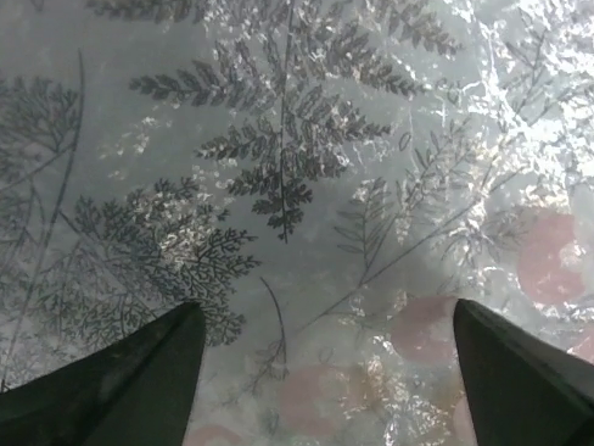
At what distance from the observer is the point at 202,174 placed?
134 millimetres

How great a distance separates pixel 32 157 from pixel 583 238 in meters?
0.154

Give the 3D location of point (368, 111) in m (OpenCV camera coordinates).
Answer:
(0.018, -0.028, 0.132)

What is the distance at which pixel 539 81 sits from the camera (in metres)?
0.133

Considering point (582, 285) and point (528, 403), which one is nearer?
point (528, 403)

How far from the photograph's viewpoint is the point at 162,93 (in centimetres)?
12.5

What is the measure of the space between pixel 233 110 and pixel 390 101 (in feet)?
0.126

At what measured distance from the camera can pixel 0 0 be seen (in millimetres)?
114

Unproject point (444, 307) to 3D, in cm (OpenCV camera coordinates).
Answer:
(4.7, 2.7, 16.2)

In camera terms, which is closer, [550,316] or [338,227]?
[338,227]

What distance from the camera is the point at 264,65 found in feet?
0.408

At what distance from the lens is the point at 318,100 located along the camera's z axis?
129 millimetres

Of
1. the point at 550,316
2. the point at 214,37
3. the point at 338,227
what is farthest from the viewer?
the point at 550,316

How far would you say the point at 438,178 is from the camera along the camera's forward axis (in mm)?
142

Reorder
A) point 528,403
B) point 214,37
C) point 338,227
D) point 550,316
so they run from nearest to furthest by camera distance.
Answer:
point 528,403
point 214,37
point 338,227
point 550,316

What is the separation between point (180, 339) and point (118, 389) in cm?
3.5

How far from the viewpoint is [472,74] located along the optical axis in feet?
0.427

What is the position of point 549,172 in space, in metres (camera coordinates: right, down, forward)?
(0.071, -0.014, 0.145)

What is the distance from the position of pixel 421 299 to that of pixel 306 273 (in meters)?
0.038

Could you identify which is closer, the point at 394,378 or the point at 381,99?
the point at 381,99

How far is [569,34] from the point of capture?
0.128m

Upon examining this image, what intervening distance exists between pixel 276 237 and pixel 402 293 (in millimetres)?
43

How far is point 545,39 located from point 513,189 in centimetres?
4.0
